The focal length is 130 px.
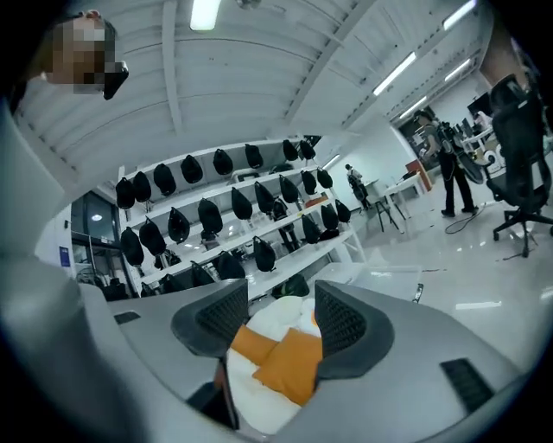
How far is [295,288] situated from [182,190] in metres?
1.691

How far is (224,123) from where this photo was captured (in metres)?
1.815

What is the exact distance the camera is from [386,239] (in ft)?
6.105

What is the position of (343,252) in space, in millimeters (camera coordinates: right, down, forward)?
(995, 518, 1803)

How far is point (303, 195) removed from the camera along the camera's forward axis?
1954 millimetres

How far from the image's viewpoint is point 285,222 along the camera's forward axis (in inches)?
43.22

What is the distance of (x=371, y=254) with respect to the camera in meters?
1.697

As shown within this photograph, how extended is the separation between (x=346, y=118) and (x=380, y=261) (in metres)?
3.618

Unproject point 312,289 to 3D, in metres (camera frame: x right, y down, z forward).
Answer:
(0.406, 0.825, 1.367)

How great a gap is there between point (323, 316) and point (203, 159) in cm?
140.9

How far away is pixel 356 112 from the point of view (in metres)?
2.580

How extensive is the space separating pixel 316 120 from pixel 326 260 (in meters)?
3.024

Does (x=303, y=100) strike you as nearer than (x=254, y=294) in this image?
No

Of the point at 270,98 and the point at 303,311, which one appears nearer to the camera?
the point at 303,311

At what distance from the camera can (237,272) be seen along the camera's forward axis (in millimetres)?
789

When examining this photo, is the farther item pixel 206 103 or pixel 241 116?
pixel 241 116

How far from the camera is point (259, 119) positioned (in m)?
2.055

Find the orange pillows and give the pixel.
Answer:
[278,362]
